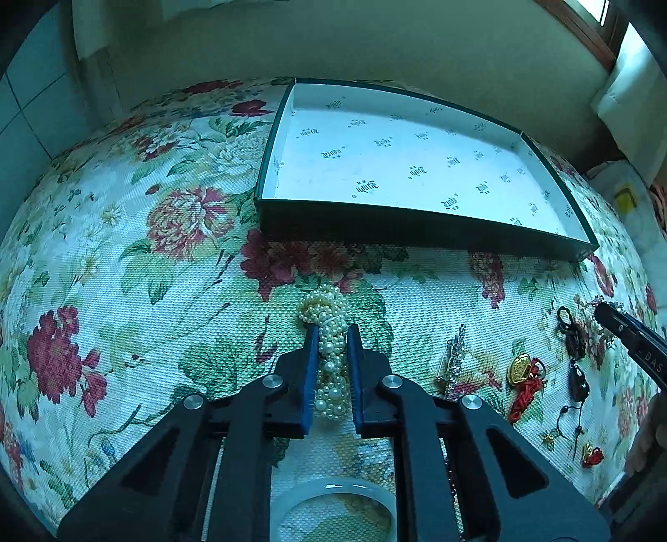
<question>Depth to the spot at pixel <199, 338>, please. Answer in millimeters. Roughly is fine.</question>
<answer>about 121 mm</answer>
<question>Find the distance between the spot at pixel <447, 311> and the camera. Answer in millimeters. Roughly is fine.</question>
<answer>about 145 mm</answer>
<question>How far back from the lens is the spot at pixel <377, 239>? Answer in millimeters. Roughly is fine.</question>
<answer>about 160 mm</answer>
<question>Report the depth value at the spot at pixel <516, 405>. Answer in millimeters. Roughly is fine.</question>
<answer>about 108 mm</answer>
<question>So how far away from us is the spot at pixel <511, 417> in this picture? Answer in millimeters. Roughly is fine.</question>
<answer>about 109 mm</answer>
